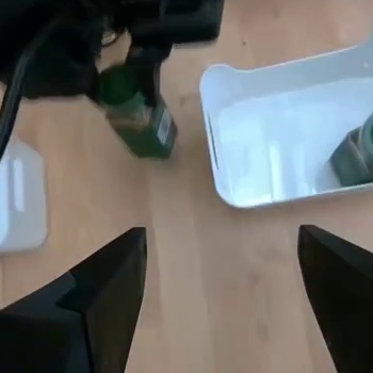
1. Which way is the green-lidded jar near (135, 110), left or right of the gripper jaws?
It's left for the green-lidded jar near (135, 110).
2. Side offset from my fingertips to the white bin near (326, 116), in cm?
Should be 13.5 cm right.
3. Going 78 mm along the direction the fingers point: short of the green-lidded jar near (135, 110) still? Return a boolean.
True
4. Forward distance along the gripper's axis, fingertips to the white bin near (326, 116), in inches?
10.8 in or so.
